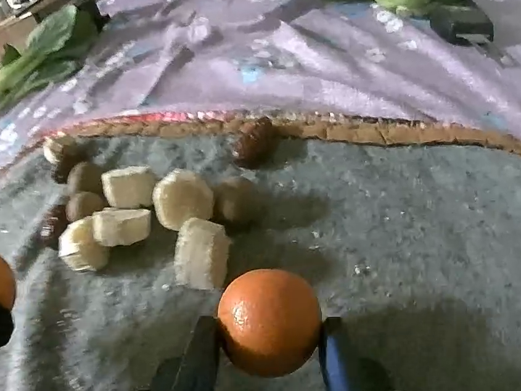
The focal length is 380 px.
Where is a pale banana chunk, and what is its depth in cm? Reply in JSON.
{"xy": [182, 197], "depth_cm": 16.5}
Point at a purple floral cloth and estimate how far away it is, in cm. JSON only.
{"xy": [246, 35], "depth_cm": 33.2}
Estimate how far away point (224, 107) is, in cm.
24.5
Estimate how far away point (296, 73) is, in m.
0.262
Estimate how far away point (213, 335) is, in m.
0.112
